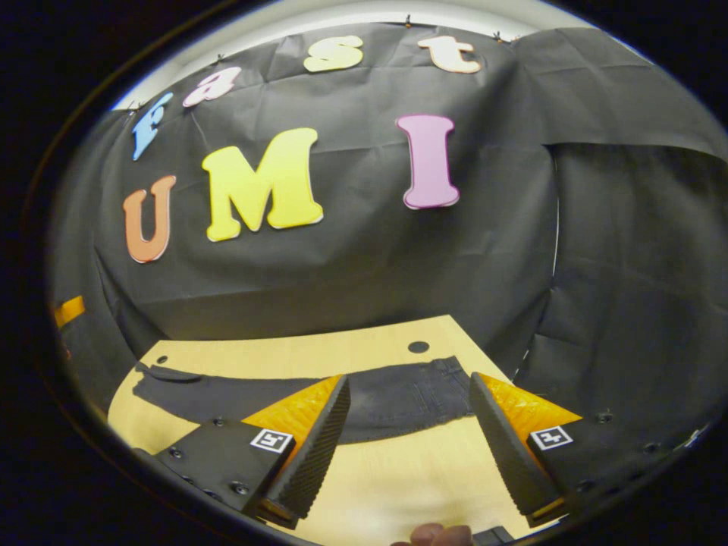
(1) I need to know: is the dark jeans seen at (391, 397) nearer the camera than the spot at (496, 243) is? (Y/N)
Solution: Y.
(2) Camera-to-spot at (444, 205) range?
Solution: Estimated at 593 millimetres.
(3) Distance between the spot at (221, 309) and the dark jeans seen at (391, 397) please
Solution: About 558 millimetres, straight-line.
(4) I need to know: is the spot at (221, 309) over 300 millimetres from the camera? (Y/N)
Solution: Y.
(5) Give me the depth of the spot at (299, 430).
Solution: 80 millimetres from the camera.
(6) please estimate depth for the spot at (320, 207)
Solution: Estimated at 572 millimetres.
